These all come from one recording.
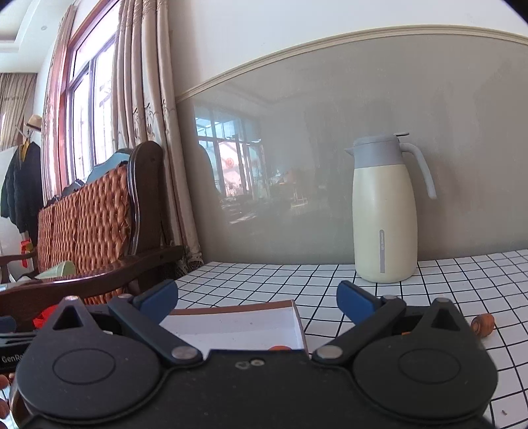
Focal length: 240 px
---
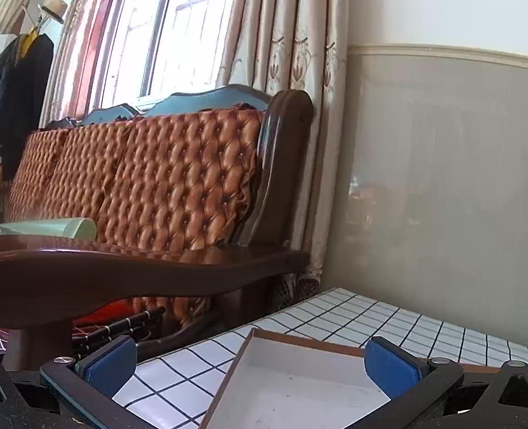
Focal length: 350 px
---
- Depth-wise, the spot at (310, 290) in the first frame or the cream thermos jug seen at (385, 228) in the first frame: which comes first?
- The cream thermos jug seen at (385, 228) in the first frame
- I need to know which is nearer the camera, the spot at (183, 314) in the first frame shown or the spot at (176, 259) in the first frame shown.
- The spot at (183, 314) in the first frame shown
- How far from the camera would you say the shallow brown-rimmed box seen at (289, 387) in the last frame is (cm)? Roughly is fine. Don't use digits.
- Thirty-one centimetres
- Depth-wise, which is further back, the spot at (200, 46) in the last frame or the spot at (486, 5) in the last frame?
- The spot at (200, 46) in the last frame
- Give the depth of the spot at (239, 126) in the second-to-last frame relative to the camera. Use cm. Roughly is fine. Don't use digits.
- Sixty-four centimetres
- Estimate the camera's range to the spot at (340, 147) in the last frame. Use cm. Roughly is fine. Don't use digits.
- Seventy-six centimetres
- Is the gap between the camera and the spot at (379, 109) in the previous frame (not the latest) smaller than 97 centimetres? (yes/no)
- Yes
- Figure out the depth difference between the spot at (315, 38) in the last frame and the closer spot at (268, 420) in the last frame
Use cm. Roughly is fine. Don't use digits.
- Forty-seven centimetres
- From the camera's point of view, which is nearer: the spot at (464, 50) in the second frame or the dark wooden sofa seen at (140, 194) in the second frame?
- The spot at (464, 50) in the second frame
